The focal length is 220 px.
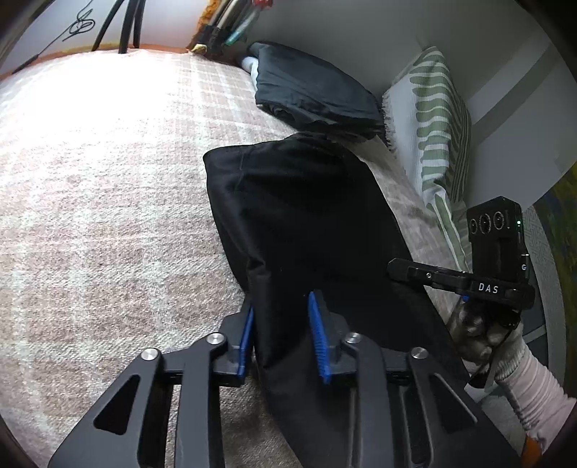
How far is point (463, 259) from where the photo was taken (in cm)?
45.4

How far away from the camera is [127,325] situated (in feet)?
0.27

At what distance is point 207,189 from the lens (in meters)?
0.14

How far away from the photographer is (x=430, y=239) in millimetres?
368

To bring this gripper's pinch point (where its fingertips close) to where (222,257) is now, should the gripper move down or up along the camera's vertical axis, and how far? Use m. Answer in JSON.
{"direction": "up", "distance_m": 0.024}

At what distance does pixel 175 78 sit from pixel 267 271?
0.927 feet

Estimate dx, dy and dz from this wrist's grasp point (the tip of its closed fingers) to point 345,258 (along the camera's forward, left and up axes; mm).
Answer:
(32, -45, 20)

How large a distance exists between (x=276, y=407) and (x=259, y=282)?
0.218 feet

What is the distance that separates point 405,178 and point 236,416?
22.65 inches

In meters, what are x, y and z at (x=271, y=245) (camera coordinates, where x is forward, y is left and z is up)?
(0.126, 0.008, -0.004)

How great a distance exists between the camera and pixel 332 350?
0.235ft

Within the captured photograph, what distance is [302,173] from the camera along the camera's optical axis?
155mm

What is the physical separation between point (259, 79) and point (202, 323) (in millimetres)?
309

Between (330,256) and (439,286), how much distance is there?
0.340 ft

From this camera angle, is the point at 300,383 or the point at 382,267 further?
the point at 382,267

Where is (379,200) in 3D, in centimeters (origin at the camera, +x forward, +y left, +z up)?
(21.5, -9.8, 4.1)

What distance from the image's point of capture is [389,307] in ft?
0.53

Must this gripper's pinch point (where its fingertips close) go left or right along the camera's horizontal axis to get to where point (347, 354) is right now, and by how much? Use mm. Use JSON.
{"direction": "right", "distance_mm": 23}

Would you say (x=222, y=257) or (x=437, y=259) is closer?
(x=222, y=257)

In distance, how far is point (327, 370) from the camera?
0.07m

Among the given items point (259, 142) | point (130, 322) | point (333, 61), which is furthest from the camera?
point (333, 61)

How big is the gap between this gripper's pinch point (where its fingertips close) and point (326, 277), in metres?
0.03

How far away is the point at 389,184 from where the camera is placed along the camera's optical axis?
37.5 cm

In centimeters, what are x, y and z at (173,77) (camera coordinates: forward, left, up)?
(20.8, 15.0, 21.6)

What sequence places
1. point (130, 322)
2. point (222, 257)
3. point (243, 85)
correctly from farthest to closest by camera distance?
point (243, 85) → point (222, 257) → point (130, 322)

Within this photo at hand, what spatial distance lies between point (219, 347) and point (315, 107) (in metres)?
0.32

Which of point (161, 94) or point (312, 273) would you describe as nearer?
point (312, 273)
